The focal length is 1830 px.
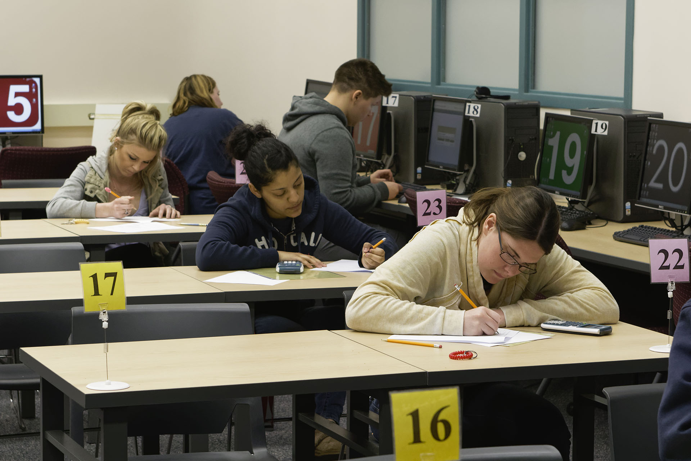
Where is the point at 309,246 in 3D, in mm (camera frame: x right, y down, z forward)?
(-127, 58, 6473)

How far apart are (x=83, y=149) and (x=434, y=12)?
7.96 ft

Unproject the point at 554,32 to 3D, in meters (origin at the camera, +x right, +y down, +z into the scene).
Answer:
(1.12, -1.06, 9.81)

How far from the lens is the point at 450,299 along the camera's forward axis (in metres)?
4.64

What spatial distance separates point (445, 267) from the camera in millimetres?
4598

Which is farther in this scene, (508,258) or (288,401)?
(288,401)

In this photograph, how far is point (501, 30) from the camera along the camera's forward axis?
10523mm

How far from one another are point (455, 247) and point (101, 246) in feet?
9.70

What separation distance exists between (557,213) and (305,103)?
412cm

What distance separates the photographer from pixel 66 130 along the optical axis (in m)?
15.4

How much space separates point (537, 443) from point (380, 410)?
2.14 ft

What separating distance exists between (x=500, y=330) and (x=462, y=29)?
6.78 metres

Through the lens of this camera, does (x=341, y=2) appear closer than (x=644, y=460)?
No

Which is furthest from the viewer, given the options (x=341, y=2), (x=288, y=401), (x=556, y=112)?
(x=341, y=2)

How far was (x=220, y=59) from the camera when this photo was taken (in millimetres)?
15445

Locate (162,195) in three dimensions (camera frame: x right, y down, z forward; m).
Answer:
(-0.85, -0.17, 8.55)

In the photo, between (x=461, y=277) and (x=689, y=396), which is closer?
(x=689, y=396)

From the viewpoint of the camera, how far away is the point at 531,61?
395 inches

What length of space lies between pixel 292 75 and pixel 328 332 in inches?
362

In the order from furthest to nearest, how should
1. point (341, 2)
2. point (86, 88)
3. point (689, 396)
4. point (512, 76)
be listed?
1. point (86, 88)
2. point (341, 2)
3. point (512, 76)
4. point (689, 396)

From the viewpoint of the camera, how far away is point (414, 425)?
2.13m

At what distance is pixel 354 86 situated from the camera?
855 centimetres

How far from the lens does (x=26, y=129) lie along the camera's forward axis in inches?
567
